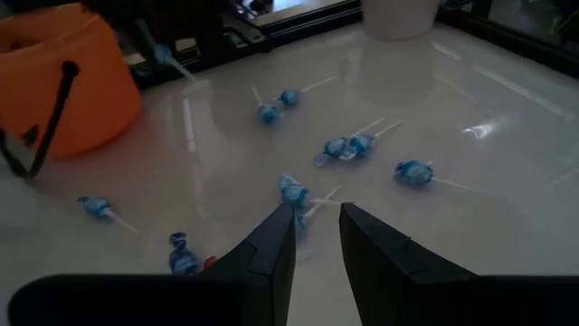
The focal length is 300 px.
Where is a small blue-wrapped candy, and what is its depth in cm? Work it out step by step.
Location: (414, 173)
Edge pixels: (395, 173), (432, 173)
Size in pixels = 432 - 395 = 37 px
True size ≈ 3.0 cm
Depth = focal length × true size / size in pixels = 300 × 3.0 / 37 = 24.3 cm
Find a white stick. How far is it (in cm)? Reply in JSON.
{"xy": [378, 120], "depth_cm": 32.9}
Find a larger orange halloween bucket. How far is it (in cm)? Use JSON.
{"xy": [81, 41], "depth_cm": 30.2}
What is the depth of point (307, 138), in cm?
32.7
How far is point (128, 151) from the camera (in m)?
0.36
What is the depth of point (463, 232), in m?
0.22
